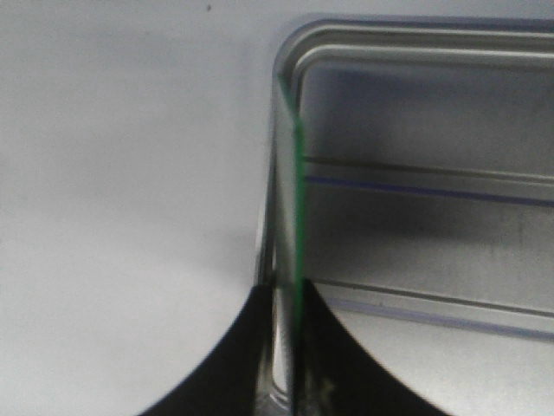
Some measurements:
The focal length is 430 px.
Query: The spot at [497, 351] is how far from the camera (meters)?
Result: Roughly 0.146 meters.
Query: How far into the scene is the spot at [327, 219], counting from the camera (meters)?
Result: Approximately 0.155 meters.
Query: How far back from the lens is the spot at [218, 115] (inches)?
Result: Its depth is about 6.5 inches.
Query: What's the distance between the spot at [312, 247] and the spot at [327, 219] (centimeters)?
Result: Looks like 1.2 centimeters.
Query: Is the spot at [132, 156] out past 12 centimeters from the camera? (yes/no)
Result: yes
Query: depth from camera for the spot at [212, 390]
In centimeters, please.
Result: Estimated at 6.8 centimeters.
